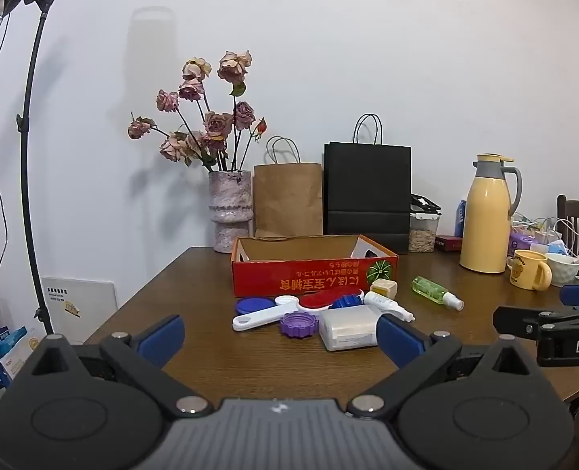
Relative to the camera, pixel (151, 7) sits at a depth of 80.6 cm.
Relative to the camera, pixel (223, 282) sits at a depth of 63.6 cm.
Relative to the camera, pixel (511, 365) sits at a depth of 7.0 cm.
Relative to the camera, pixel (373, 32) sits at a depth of 84.8 cm.
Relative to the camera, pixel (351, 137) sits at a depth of 92.8 cm.
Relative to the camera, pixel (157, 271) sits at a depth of 100.6 cm.
